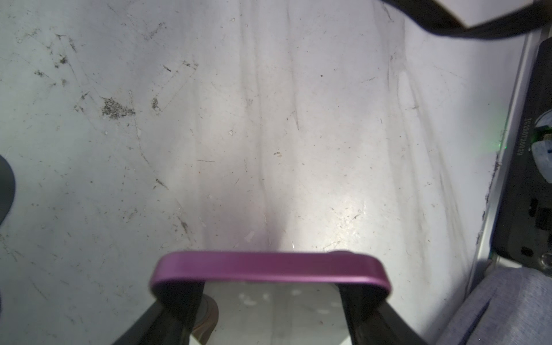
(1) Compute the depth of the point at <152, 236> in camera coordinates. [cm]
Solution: I'd estimate 15.5 centimetres.
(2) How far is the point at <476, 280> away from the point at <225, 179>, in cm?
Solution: Straight line: 22.4 centimetres.
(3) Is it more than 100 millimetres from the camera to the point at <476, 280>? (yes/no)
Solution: Yes.
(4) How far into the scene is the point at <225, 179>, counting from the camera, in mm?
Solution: 161 millimetres from the camera.
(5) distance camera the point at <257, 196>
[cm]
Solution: It's roughly 16.1 centimetres from the lens.
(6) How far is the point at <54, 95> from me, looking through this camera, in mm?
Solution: It's roughly 163 millimetres from the lens.
